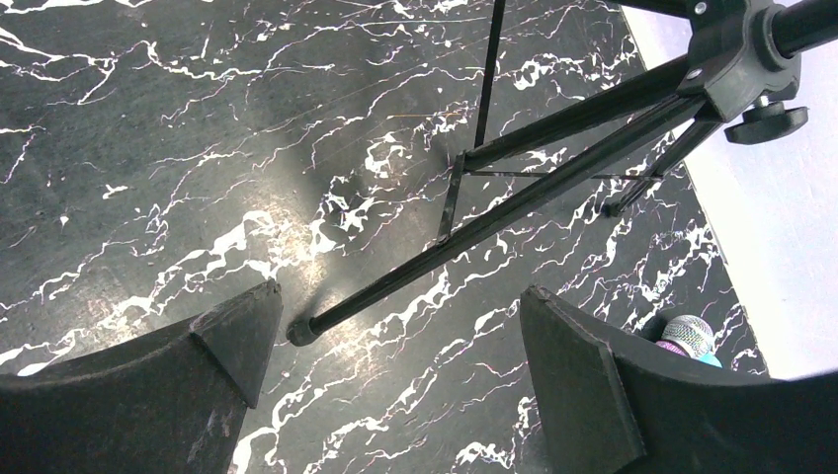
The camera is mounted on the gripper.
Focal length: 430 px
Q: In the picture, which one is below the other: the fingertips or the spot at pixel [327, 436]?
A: the spot at pixel [327, 436]
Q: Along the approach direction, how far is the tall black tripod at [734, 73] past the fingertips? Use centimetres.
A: 8 cm
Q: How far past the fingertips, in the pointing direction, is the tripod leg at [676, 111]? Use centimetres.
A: 8 cm
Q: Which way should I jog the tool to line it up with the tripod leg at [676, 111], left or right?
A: right
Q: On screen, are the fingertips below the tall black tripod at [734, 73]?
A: yes
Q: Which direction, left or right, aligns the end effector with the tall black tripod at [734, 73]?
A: right
